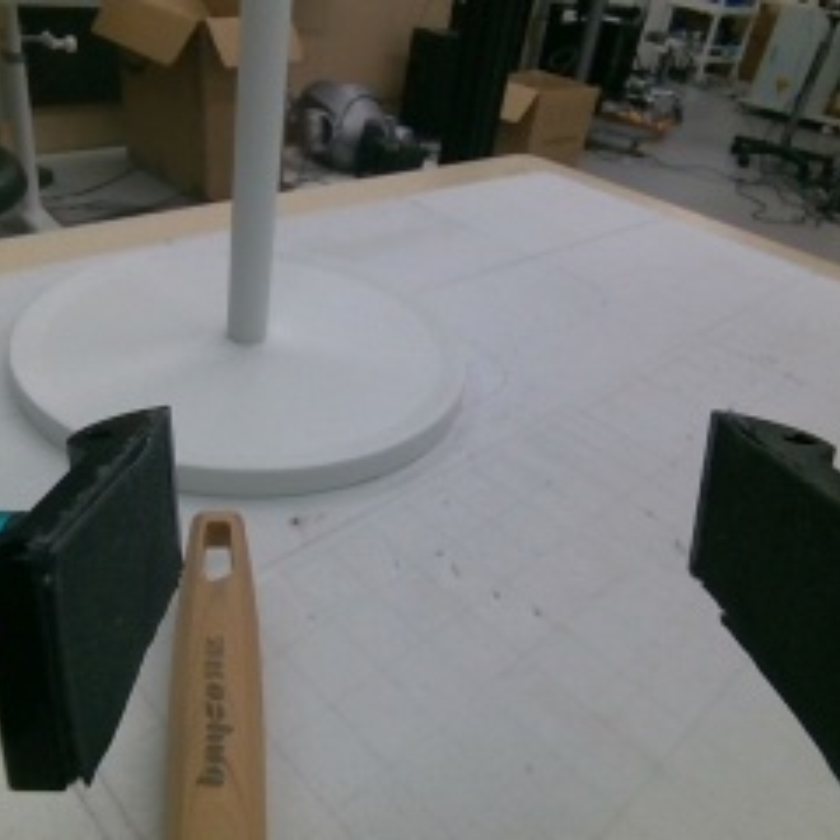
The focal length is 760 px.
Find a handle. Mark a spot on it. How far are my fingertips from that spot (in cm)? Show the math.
Where the fingertips would meet: at (429, 469), depth: about 11.4 cm
Handle: at (211, 701), depth: about 18.6 cm
Forward = object depth - fingertip depth = 18.6 - 11.4 = 7.2 cm
Right of the fingertips: about -4.7 cm
Down from the fingertips: about 6.2 cm
Straight-line distance = sqrt(forward^2 + right^2 + down^2) = sqrt(7.2^2 + (-4.7)^2 + 6.2^2) = 10.6 cm
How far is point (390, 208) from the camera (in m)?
0.567
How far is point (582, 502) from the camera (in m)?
0.303
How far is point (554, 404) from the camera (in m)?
0.363
